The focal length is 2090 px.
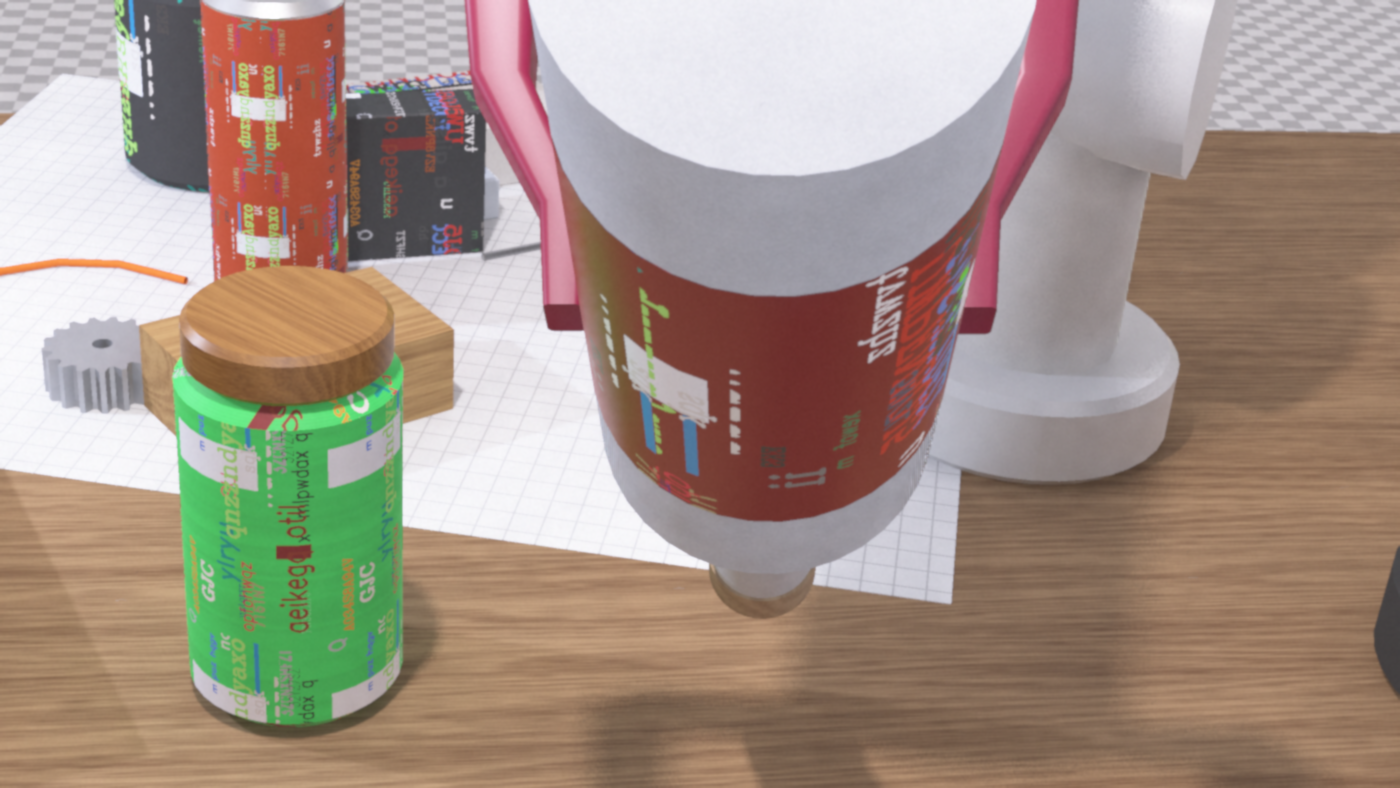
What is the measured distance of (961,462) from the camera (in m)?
0.767

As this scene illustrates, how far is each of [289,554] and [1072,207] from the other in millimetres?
310

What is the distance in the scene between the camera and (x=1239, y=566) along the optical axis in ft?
2.397

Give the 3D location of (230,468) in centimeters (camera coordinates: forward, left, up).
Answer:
(56.9, 12.8, -2.0)

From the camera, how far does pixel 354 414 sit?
569mm

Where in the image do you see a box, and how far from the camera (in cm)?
[415,174], 87.4 cm

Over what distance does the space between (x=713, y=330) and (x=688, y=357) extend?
0.016 meters

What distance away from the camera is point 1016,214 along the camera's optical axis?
74.3 centimetres

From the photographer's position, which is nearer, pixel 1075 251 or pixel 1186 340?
pixel 1075 251

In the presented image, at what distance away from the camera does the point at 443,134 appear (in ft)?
2.852

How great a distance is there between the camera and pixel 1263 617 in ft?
2.311

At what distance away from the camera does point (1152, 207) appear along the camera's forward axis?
99.8cm

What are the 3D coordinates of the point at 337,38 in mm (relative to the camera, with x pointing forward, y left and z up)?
(786, 136, 133)

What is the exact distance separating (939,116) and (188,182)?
0.685m

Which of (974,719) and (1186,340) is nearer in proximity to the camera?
(974,719)

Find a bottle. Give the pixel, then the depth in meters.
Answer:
(774,255), 0.317 meters

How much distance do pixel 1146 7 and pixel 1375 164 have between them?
42.6cm

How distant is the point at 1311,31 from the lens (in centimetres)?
318.0

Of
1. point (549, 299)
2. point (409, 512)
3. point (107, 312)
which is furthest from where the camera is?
point (107, 312)
